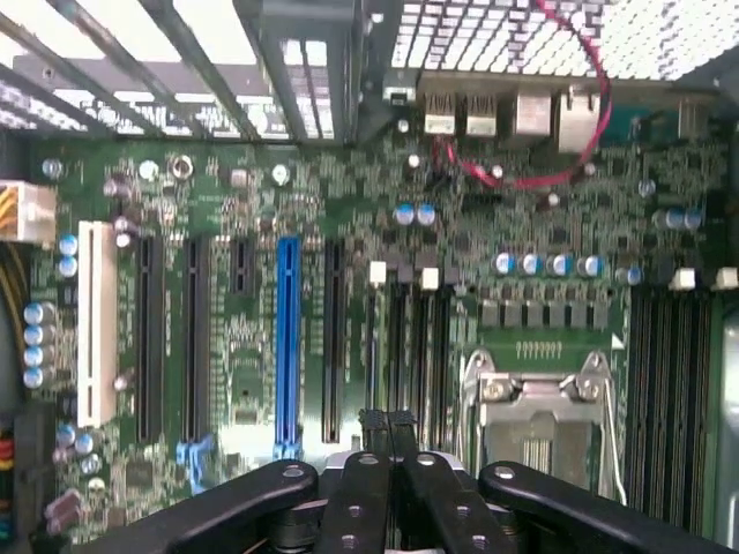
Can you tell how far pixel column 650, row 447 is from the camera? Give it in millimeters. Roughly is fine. ~215 millimetres.
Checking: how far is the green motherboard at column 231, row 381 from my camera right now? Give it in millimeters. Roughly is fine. ~207 millimetres.
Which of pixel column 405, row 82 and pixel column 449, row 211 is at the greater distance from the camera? Pixel column 449, row 211.
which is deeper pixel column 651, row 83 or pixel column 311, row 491 Pixel column 651, row 83.
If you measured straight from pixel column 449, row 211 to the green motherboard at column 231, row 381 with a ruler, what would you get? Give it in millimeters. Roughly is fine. ~126 millimetres.
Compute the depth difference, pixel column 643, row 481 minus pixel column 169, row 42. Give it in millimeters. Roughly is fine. ~101 millimetres.
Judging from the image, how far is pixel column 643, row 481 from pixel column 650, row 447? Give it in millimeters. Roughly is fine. ~17 millimetres.
